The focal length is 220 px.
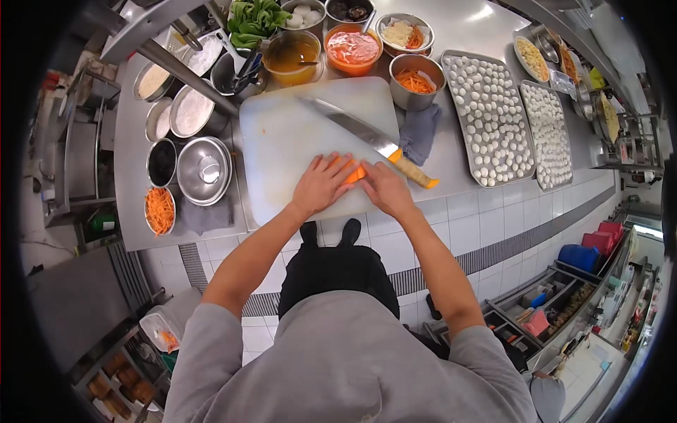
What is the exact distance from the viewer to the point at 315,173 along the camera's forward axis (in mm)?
466

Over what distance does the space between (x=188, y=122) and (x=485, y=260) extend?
6.796 feet

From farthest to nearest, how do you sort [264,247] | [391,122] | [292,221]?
[391,122] > [292,221] > [264,247]

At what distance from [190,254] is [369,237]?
1.35m

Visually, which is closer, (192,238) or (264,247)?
(264,247)

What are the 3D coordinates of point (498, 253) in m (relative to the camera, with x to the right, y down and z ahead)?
(1.325, 0.411, 1.549)

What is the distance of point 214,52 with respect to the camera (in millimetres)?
391

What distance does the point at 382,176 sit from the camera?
449 mm

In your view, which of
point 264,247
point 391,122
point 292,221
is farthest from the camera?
point 391,122

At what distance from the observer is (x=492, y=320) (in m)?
1.22

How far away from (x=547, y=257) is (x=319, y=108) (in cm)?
252.3

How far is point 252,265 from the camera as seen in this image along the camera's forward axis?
1.104 feet

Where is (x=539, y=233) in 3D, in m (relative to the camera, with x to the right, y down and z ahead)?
(1.905, 0.262, 1.519)

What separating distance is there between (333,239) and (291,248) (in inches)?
10.73

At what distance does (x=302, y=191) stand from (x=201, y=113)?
367 mm

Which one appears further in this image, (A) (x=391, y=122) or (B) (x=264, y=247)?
(A) (x=391, y=122)

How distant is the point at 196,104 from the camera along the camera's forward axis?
0.43 meters

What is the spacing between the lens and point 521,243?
1.52 meters

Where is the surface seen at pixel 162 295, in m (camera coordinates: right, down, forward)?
(-1.619, 0.764, 1.234)

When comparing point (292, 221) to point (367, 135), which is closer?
point (292, 221)

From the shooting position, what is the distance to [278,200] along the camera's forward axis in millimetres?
508

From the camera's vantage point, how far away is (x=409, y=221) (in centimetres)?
42.8

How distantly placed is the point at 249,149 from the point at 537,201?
2.29 metres
